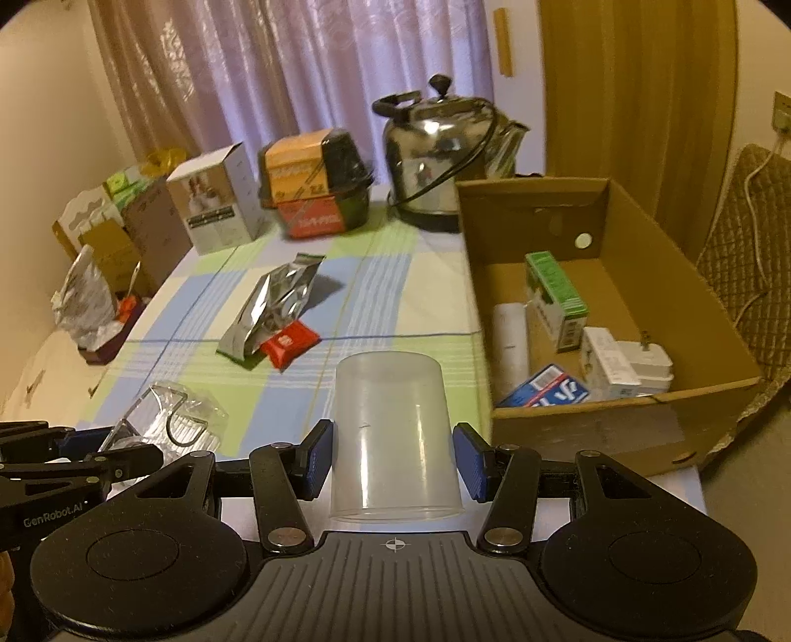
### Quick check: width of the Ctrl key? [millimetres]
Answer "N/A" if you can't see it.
N/A

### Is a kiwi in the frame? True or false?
False

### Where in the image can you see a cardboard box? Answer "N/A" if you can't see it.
(584, 430)

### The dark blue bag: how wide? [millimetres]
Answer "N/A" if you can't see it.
N/A

